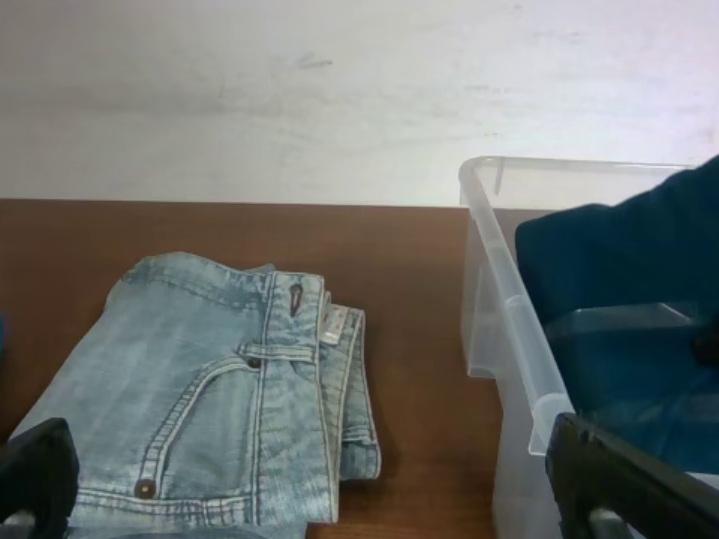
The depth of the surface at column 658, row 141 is 0.601m.
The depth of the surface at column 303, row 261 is 0.503m.
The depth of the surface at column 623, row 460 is 0.077m.
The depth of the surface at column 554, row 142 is 0.600m.
